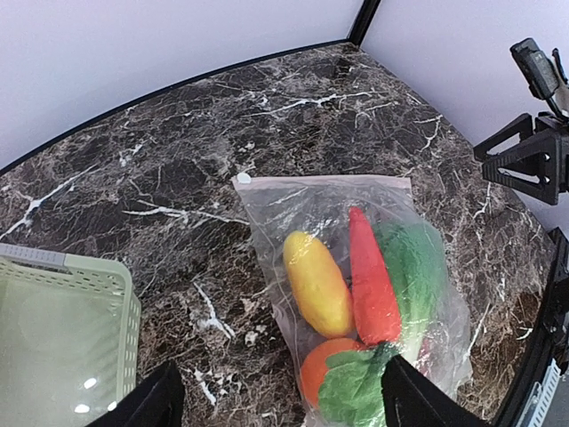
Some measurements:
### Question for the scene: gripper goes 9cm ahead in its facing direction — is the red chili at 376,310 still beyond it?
yes

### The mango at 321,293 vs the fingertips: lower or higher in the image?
higher

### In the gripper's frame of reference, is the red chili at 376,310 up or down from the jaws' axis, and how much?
down by 10.0cm

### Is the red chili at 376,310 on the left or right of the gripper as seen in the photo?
right

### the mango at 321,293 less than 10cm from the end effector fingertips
no

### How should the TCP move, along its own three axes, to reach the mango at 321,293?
right by 3.9cm, down by 9.5cm, forward by 16.4cm

